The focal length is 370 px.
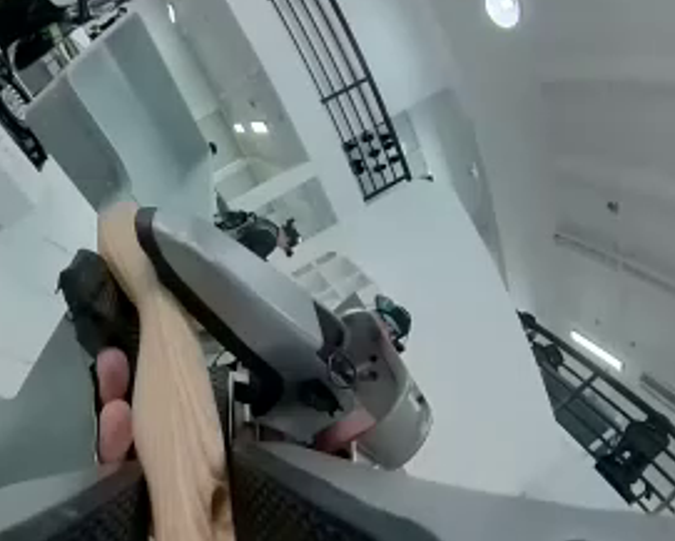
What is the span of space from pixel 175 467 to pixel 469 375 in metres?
2.545

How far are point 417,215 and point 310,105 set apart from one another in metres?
1.817

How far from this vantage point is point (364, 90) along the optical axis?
464.7 cm

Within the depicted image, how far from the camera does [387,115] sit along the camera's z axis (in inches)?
190.76

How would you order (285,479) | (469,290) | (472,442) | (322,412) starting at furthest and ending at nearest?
(469,290) > (472,442) > (322,412) > (285,479)

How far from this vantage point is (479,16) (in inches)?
163.54

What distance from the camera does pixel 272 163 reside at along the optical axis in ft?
16.501

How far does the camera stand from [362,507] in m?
0.076

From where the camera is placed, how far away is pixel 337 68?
4428 mm

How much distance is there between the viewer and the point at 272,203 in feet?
15.423

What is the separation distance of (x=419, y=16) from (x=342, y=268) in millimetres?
3506

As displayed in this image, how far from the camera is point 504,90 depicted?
14.997 feet

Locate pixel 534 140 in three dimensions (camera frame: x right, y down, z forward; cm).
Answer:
(251.3, -154.1, 467.3)

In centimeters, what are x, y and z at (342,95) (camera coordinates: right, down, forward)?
(15.1, -215.0, 455.7)

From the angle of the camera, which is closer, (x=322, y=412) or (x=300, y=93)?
(x=322, y=412)

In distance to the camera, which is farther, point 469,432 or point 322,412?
point 469,432

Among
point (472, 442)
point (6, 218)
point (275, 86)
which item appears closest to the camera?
point (6, 218)

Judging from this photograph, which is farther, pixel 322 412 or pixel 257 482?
pixel 322 412

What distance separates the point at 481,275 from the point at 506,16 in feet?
10.061

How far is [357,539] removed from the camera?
6.8 centimetres

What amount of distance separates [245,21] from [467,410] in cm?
438.0

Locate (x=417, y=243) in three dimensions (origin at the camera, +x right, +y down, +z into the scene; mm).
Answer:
(772, -259, 3796)

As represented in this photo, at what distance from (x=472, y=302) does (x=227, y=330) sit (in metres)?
2.976
